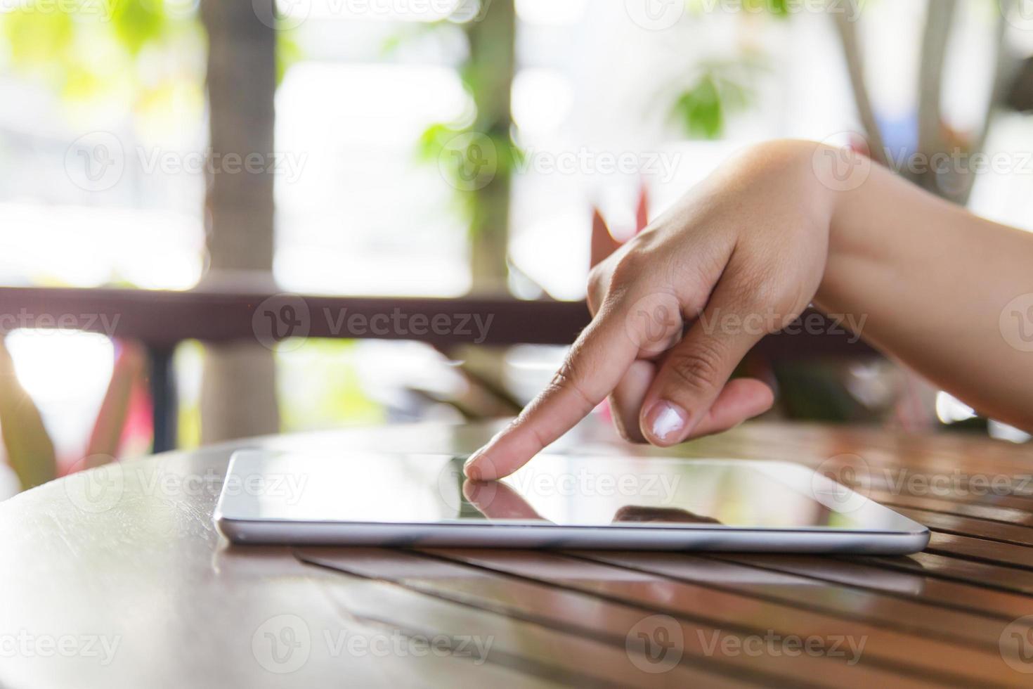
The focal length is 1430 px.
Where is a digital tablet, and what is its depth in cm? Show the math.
Pixel: (551, 502)
Edges: (220, 497), (927, 533)
Apparent span = √((927 - 220)² + (533 - 497)²) = 708 px
True span ≈ 23.3 cm
Distance from the camera = focal length · true span / apparent span = 1430 · 23.3 / 708 = 47.1 cm
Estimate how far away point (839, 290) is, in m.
0.62
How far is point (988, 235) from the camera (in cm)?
61.3
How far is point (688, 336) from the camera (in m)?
0.56
